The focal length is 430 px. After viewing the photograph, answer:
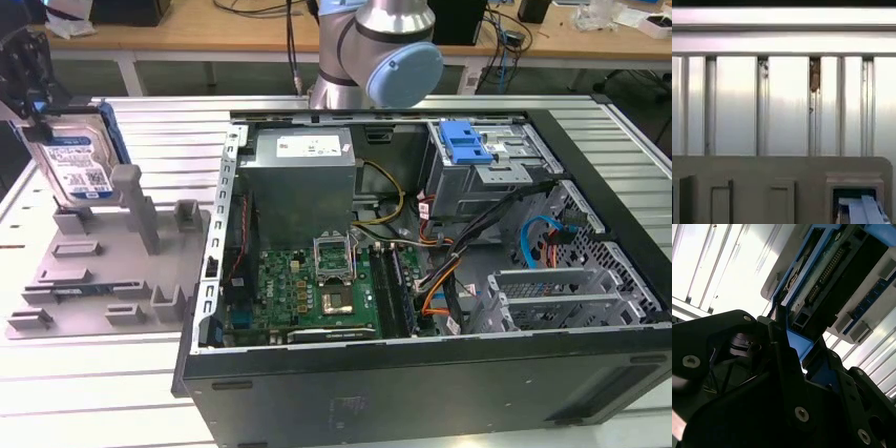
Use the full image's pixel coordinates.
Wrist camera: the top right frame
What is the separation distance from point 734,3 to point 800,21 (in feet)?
3.03

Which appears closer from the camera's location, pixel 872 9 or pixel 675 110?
pixel 872 9

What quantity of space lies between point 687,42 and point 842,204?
0.599ft

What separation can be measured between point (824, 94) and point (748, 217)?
106 mm

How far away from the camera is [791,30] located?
332 mm

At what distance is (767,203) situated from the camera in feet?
1.03

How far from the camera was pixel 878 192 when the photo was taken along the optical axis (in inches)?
10.92

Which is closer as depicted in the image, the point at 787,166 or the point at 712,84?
the point at 787,166

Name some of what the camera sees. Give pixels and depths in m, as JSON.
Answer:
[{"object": "tray", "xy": [747, 187], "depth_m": 0.318}]

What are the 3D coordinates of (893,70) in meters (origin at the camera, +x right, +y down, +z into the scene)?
(0.082, -0.031, 0.318)

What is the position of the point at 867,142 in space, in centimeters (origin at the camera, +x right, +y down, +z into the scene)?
(6.3, 2.3, 31.8)

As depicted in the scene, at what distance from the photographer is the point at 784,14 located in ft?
1.08

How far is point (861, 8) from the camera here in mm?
322

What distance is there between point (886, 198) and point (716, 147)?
0.438ft

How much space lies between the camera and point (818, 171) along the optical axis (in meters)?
0.31

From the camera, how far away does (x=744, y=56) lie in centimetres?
33.6

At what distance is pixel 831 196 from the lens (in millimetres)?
288
